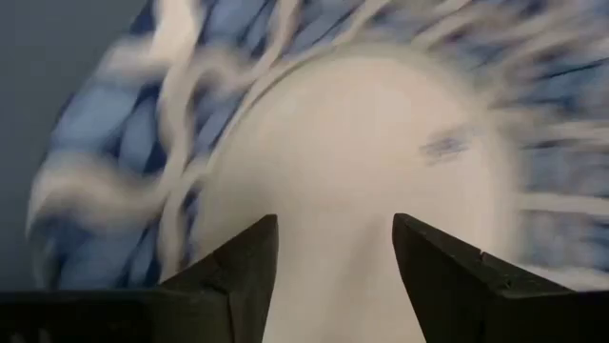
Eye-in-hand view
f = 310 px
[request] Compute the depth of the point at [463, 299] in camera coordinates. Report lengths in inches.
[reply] roughly 2.6 inches
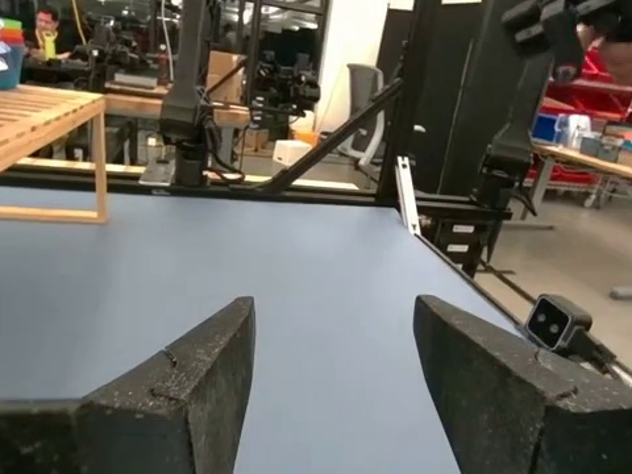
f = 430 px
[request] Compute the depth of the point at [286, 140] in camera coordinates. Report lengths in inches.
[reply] roughly 158.5 inches
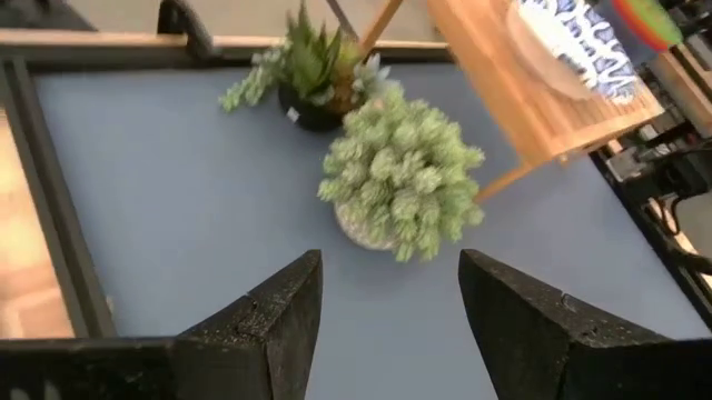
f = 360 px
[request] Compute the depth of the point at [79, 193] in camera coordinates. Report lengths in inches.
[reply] roughly 11.2 inches
